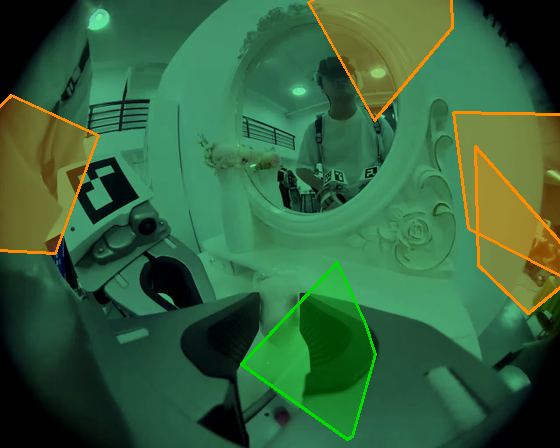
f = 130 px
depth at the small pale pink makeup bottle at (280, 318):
9.7 centimetres.
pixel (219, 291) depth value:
34.9 centimetres.
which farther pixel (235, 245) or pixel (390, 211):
Pixel (235, 245).
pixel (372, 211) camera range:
21.3 centimetres.
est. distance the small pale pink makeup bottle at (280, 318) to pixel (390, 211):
24.7 centimetres.
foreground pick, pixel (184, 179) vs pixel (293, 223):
Pixel (293, 223).
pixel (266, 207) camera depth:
37.6 centimetres.
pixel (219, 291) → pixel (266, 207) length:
28.5 centimetres.
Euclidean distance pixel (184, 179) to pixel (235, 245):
90.0 centimetres.
